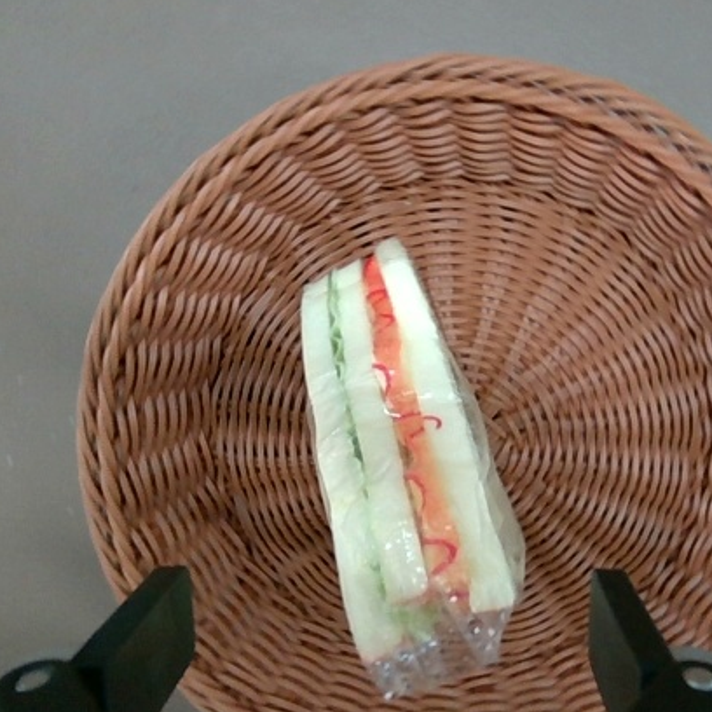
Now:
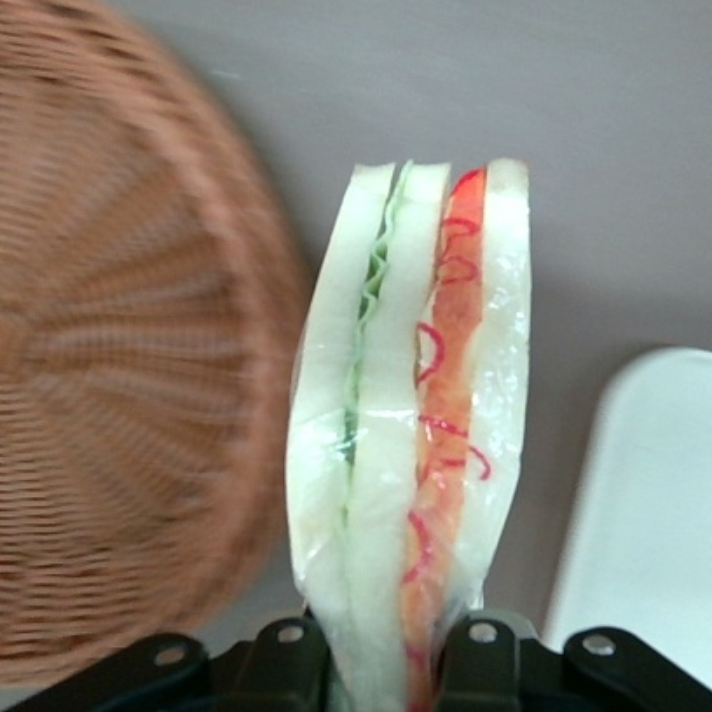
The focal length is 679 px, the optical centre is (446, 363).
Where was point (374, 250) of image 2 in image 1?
moved
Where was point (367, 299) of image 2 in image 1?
moved
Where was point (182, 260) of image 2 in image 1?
[661, 386]
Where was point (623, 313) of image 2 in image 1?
out of view
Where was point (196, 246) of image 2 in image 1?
[678, 375]
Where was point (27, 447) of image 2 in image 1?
hidden
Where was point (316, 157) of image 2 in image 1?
out of view
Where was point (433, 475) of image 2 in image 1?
moved
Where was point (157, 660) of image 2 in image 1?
on the gripper
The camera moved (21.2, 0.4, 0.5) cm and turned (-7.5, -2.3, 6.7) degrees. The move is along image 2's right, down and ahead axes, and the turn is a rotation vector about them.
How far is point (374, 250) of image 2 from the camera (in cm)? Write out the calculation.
Same point in image 1: it moved, so can't triangulate
Depth ≈ 14.0 cm
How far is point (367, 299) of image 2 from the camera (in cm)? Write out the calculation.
Same point in image 1: it moved, so can't triangulate
Depth ≈ 13.3 cm
